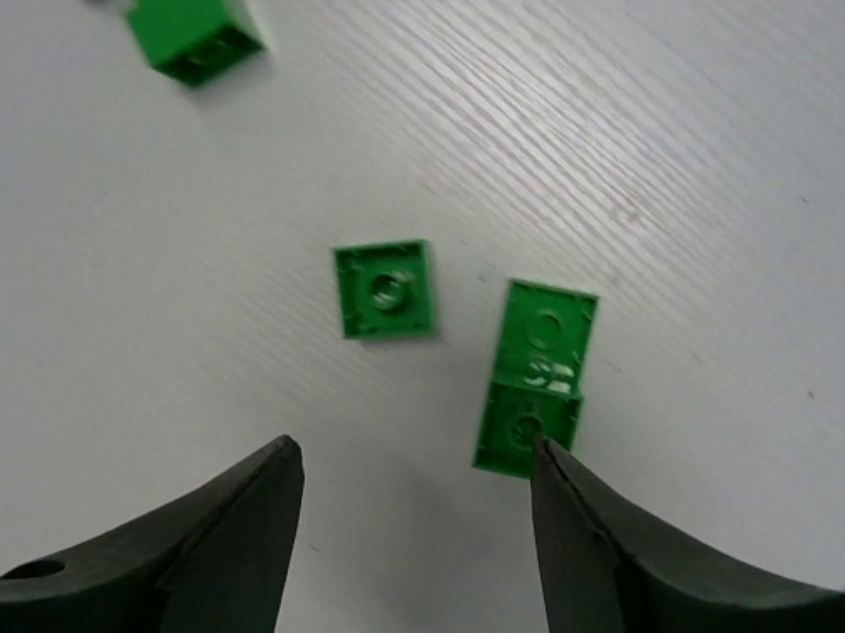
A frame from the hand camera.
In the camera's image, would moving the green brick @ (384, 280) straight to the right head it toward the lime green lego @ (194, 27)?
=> No
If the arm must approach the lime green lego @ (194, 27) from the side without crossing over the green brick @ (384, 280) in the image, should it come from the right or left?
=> Left
